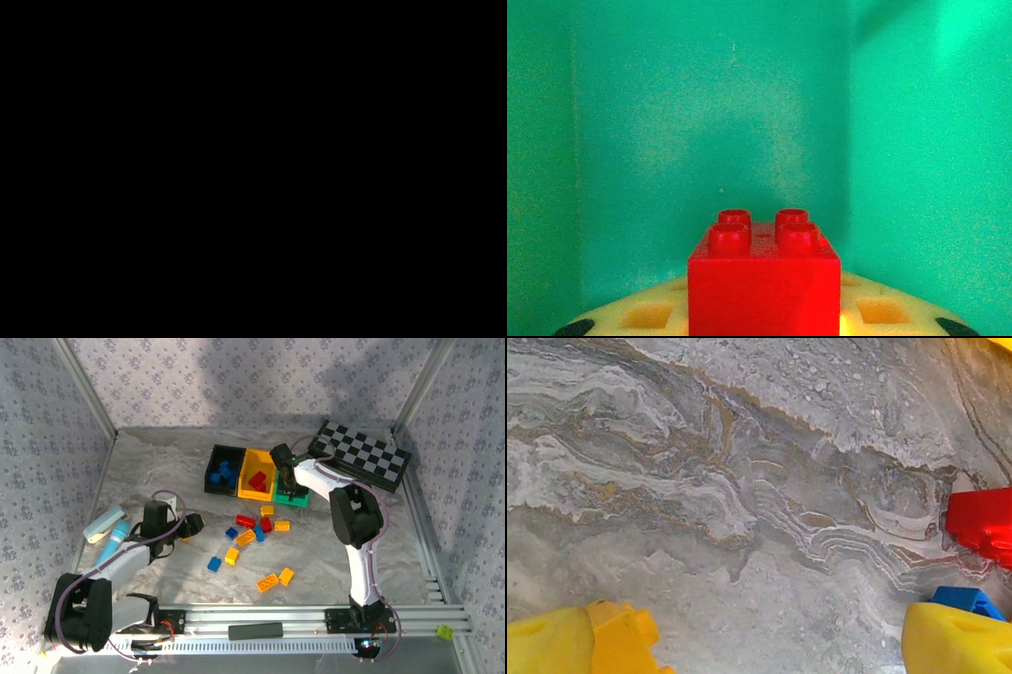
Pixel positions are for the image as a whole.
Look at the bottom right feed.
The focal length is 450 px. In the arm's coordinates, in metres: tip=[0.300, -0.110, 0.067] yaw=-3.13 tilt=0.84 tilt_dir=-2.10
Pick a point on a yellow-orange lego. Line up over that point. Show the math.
Yellow-orange lego: pixel (628, 673)
Spot straight below the gripper: (660, 612)
Gap right in the picture ~ -0.018 m
Gap up in the picture ~ -0.010 m
Picture right, in the arm's axes = (cos(yaw), sin(yaw)) = (cos(-3.13), sin(-3.13)) = (-1.000, -0.012)
Picture up, in the arm's axes = (-sin(yaw), cos(yaw)) = (0.012, -1.000)
Move = gap right * picture right + gap up * picture up = -0.018 * (-1.000, -0.012) + (-0.010) * (0.012, -1.000) = (0.018, 0.010) m
Target = tip + move = (0.300, -0.110) + (0.018, 0.010) = (0.318, -0.100) m
Distance to move = sqrt(0.018**2 + 0.010**2) = 0.021 m
Lined up before the move (within 0.02 m)? 0.021 >= 0.02, so no
